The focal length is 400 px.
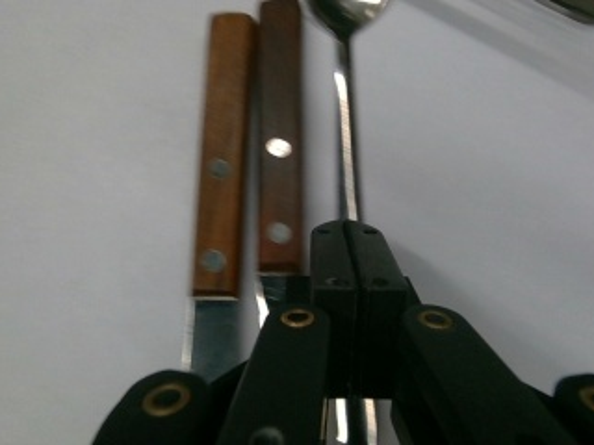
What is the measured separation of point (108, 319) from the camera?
0.114 meters

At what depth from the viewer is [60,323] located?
11.4 cm

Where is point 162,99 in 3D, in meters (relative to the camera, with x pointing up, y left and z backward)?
(0.042, 0.046, -0.138)

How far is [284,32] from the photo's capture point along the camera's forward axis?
0.136 meters

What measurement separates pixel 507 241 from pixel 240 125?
0.290ft

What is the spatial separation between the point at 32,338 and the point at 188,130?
0.076 metres

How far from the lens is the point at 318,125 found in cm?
13.5

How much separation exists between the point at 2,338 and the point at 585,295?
16.6 centimetres

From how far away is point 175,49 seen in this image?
0.477 feet

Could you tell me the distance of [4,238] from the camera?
12.3cm

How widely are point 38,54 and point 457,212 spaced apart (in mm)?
156

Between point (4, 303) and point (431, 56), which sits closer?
point (4, 303)

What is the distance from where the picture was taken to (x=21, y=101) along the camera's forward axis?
0.140m

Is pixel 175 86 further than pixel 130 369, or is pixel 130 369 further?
pixel 175 86

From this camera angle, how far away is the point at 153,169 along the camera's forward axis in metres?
0.130

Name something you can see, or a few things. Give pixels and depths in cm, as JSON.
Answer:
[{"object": "spoon", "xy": [346, 139], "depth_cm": 13.2}]

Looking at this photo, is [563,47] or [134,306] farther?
[563,47]

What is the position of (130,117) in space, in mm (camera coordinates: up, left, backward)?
(35, 56, -136)
